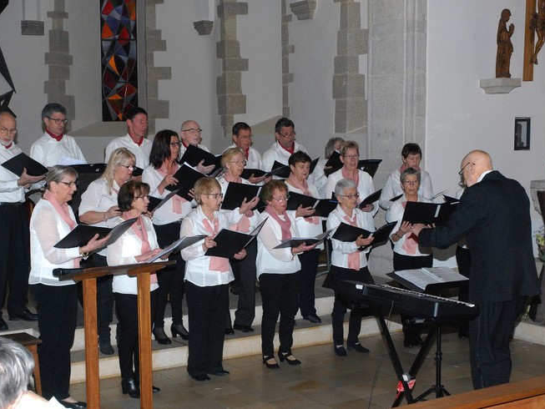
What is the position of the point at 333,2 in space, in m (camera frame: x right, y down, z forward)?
(0.74, -2.44, 9.89)

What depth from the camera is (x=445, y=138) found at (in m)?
7.73

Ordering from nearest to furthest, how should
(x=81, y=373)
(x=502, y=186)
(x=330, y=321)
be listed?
(x=502, y=186)
(x=81, y=373)
(x=330, y=321)

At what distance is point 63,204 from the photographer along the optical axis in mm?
4734

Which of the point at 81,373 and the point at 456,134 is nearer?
the point at 81,373

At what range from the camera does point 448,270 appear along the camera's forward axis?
16.3ft

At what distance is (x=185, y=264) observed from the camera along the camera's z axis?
19.6 feet

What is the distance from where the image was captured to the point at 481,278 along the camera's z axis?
4614 millimetres

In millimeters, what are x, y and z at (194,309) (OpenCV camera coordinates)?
(-524, 707, 5483)

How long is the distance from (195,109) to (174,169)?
5589mm

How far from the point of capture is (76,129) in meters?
11.6

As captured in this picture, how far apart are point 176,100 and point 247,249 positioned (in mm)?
5570

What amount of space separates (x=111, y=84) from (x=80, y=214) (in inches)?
273

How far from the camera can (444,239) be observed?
4642mm

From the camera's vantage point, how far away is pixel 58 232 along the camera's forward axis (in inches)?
182

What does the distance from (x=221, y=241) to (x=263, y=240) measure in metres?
0.73

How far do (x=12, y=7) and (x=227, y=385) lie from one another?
746 centimetres

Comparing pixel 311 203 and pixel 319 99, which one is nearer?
pixel 311 203

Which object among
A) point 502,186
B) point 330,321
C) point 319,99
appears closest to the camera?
point 502,186

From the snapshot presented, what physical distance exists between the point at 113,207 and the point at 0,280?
45.6 inches

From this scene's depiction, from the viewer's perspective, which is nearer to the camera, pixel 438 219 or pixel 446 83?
pixel 438 219

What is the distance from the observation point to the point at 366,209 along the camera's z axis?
666 cm

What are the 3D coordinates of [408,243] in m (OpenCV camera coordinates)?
(1.06, 0.30, 6.39)
